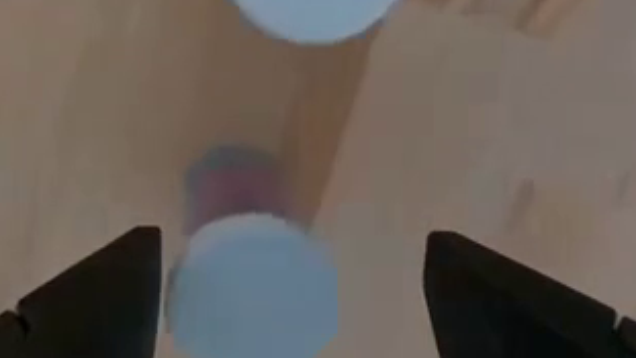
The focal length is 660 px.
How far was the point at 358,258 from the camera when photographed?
170 mm

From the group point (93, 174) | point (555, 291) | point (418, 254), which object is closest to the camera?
point (555, 291)

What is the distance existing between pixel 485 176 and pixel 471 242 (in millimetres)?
70

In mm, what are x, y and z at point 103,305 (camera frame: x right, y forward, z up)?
(-25, 75, -15)

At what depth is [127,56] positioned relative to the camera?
146 millimetres

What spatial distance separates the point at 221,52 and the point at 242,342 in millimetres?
74

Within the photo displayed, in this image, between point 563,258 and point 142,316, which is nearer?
point 142,316

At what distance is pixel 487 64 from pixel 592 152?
0.04 meters

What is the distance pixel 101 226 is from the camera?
15.6 cm

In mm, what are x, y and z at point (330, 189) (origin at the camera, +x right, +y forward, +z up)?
(2, 164, -2)

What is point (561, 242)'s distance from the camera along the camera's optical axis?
0.18m

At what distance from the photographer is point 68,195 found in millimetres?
152

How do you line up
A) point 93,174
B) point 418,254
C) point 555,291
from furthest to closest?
1. point 418,254
2. point 93,174
3. point 555,291

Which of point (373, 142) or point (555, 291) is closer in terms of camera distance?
point (555, 291)

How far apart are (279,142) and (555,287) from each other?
0.275 ft

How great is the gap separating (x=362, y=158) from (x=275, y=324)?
0.07 m

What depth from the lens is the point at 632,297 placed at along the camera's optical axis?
187mm

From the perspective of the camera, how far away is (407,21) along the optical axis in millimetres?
156

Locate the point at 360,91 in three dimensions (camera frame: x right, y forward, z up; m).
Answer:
(0.010, 0.159, 0.021)

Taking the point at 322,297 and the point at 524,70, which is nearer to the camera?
the point at 322,297

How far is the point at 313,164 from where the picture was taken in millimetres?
161

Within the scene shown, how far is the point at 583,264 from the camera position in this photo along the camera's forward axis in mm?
182

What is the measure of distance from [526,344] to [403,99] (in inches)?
3.53
